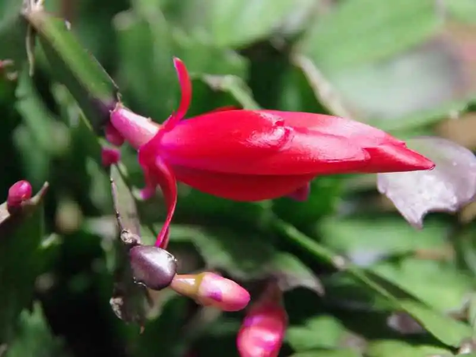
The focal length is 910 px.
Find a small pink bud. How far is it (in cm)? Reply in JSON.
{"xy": [212, 291], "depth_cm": 12.7}
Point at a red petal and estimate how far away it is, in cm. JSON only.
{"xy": [257, 146], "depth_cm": 13.0}
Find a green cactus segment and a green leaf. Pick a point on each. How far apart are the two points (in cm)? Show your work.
Green cactus segment: pixel (75, 68), depth ~ 13.8 cm
Green leaf: pixel (406, 304), depth ~ 15.0 cm
Offset across the image ~ 6.5 cm
Depth offset = 15.0 - 13.8 = 1.2 cm
Distance = sqrt(offset across the image**2 + depth offset**2) = sqrt(6.5**2 + 1.2**2) = 6.6 cm
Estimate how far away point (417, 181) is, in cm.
14.9
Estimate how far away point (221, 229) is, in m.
0.164
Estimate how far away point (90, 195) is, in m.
0.172
